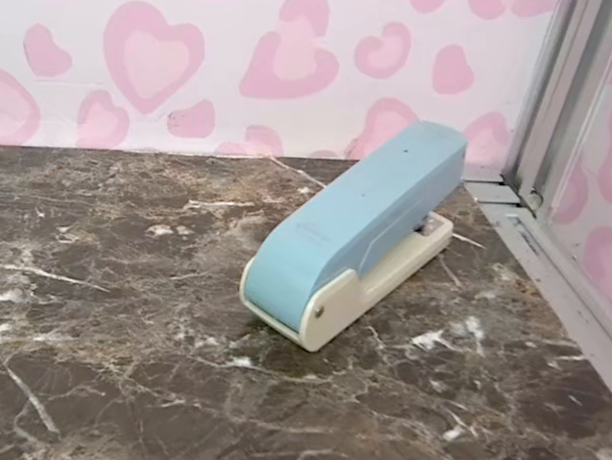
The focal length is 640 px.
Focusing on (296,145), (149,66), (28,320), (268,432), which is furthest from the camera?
(296,145)

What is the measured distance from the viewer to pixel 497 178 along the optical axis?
54.1cm

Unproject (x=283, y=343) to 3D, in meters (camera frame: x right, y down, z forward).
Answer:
(-0.013, 0.051, 0.311)

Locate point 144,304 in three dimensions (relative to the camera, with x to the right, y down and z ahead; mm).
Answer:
(-83, 36, 315)

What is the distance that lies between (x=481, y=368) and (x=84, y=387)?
18.5 cm

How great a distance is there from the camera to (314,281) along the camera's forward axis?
0.941 ft

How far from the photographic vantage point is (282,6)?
1.500 ft

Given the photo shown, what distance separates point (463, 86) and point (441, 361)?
252 millimetres

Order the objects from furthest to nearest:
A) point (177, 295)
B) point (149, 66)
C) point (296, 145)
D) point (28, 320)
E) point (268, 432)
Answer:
1. point (296, 145)
2. point (149, 66)
3. point (177, 295)
4. point (28, 320)
5. point (268, 432)

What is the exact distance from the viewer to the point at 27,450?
0.233m

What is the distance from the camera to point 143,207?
1.269ft

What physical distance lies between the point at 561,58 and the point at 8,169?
0.388m

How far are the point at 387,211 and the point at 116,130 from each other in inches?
9.80

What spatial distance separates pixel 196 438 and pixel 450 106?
1.130ft

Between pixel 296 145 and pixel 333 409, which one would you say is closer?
pixel 333 409

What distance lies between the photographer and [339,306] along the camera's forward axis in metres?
0.307

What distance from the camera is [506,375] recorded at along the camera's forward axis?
0.322m

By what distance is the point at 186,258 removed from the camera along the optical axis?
35.3 centimetres

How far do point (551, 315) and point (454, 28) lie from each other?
0.700 ft

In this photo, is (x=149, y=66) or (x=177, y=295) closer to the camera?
(x=177, y=295)

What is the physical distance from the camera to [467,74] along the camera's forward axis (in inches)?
20.00

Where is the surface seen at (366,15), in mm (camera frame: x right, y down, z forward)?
(38, -140, 472)

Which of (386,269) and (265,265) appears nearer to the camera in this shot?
(265,265)
